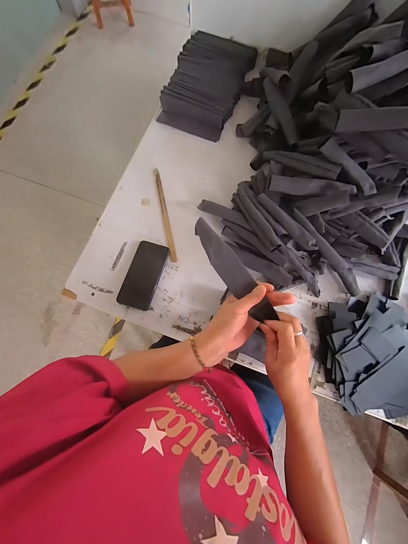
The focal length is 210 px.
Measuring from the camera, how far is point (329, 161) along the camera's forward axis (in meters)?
0.49

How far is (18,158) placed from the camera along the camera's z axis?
57.30 inches

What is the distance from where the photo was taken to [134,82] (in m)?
1.75

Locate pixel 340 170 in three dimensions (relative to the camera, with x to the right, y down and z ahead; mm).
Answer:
(297, -220, 475)

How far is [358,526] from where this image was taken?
1.03 metres

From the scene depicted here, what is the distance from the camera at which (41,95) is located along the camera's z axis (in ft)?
5.54

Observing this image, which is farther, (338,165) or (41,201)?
(41,201)

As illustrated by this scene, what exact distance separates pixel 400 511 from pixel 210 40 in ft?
7.02

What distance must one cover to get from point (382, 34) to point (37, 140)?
187.3cm

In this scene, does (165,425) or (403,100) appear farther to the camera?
(403,100)

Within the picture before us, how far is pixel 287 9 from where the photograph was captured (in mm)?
608

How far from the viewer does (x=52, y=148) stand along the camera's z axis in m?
1.51

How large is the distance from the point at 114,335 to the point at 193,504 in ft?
3.89

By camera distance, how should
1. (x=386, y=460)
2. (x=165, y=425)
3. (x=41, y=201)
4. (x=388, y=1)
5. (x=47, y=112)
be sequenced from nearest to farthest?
(x=165, y=425), (x=388, y=1), (x=386, y=460), (x=41, y=201), (x=47, y=112)

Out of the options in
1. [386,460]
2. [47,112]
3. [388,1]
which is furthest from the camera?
[47,112]

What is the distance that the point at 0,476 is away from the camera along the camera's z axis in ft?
0.48

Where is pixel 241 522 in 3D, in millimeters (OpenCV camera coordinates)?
(36, 239, 191)

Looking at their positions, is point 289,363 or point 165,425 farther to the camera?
point 289,363

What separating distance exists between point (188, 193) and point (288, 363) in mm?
485

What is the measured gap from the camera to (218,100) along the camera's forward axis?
0.63m

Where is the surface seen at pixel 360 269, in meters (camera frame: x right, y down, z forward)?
(0.378, -0.005, 0.514)

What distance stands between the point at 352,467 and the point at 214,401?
1394 millimetres

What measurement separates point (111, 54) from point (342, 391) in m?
2.57
